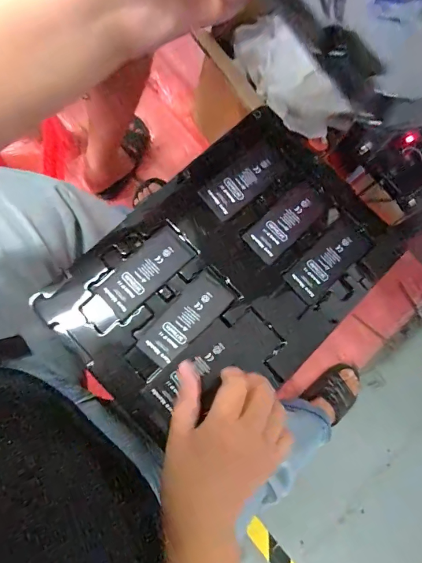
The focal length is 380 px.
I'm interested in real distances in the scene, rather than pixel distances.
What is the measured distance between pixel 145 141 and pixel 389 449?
3.474 ft

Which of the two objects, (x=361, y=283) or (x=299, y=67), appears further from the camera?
(x=299, y=67)

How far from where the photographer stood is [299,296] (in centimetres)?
38.9

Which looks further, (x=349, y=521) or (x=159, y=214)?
(x=349, y=521)

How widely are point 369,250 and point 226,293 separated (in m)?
0.163

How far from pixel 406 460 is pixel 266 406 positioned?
0.936 meters

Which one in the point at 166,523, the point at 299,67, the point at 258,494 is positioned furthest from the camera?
the point at 299,67

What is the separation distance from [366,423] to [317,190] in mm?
866

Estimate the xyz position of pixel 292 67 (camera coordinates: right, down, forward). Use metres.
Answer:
(0.162, -0.425, 0.752)

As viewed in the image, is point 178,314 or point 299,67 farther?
point 299,67

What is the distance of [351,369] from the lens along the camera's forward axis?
3.275 ft

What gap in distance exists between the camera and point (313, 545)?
900 mm

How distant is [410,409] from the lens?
1053 mm

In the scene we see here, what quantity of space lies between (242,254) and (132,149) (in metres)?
0.742

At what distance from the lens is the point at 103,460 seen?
1.055 feet

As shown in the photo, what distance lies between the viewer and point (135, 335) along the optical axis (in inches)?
14.43

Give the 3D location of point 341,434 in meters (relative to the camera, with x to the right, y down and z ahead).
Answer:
(0.356, 0.419, 1.032)

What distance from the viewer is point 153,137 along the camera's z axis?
1.050 metres

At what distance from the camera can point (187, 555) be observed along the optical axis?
0.876 feet

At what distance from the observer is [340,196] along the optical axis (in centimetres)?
41.4

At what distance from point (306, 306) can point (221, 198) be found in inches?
5.65

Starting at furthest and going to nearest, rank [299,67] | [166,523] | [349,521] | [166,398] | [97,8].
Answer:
1. [349,521]
2. [299,67]
3. [166,398]
4. [166,523]
5. [97,8]

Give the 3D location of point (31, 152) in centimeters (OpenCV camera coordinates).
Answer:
(-47.6, -34.3, 100.2)
